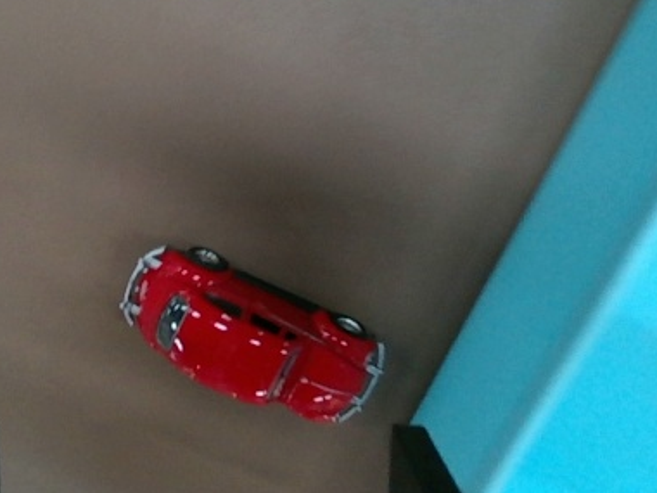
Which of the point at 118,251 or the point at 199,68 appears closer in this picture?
the point at 199,68

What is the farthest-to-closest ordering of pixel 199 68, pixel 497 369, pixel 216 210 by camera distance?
pixel 216 210
pixel 199 68
pixel 497 369

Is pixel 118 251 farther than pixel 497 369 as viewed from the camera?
Yes

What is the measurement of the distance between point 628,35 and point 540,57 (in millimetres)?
31

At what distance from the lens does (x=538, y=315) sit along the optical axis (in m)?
0.233

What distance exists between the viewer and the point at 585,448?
0.323 metres

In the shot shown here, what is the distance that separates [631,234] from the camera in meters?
0.195

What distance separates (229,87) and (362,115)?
0.182 ft

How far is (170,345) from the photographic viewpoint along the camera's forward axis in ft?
0.889

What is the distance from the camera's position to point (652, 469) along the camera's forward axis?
326mm

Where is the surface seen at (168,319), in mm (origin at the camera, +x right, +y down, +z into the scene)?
(-65, 29, 269)

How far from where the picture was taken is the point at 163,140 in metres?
0.275

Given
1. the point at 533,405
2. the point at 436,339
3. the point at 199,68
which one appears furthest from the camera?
the point at 436,339

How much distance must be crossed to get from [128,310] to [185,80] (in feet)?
0.336

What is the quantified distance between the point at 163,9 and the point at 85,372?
17.1cm

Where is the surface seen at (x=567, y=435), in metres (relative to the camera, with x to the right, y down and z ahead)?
(0.106, 0.084, 0.320)

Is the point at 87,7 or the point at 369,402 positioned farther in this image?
the point at 369,402

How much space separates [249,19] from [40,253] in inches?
5.49

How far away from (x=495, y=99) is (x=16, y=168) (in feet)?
0.668

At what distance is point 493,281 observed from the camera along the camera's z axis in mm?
289

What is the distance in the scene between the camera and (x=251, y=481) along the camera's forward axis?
12.95 inches

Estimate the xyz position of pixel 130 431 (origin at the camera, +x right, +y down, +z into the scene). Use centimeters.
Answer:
(-9.6, 8.9, 32.0)

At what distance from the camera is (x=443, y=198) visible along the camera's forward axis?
0.285 meters
